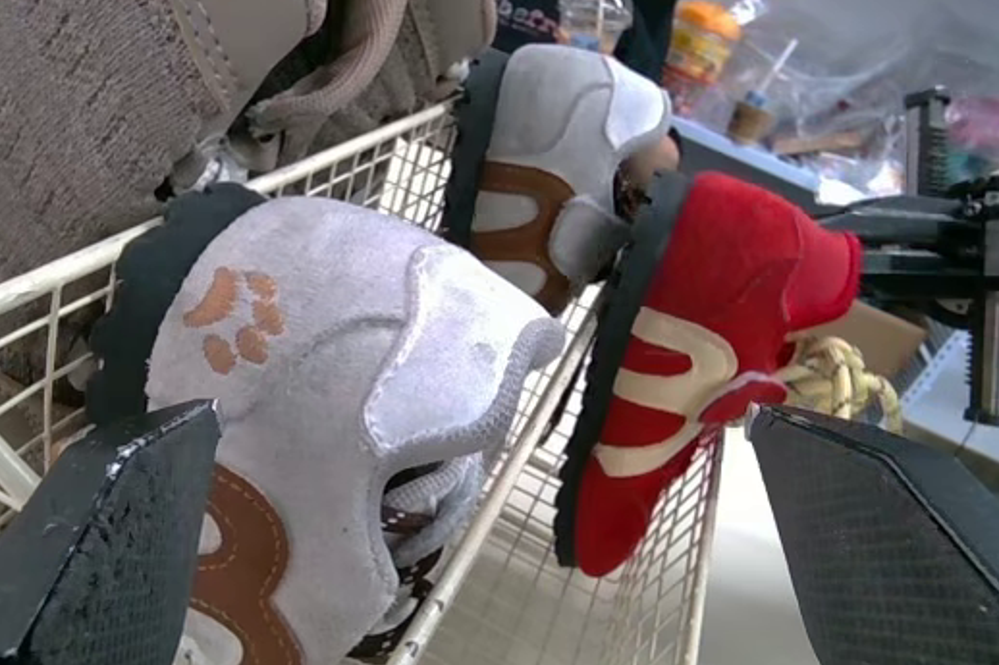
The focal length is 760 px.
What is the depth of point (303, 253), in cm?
12.3
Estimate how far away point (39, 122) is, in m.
0.13
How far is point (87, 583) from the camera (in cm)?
6.3
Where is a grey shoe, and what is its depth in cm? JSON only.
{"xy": [317, 405], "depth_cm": 11.6}
